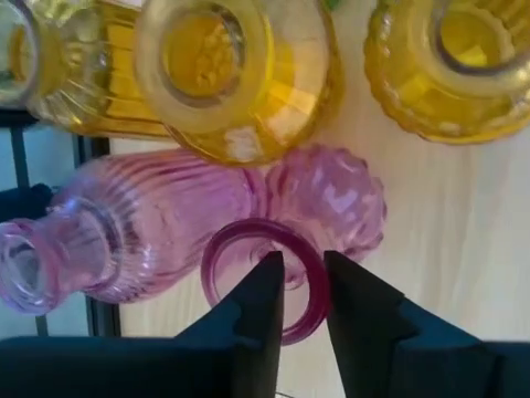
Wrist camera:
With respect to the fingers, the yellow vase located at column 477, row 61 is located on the right.
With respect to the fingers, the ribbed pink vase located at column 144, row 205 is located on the left.
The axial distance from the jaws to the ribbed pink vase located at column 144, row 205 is 27mm.
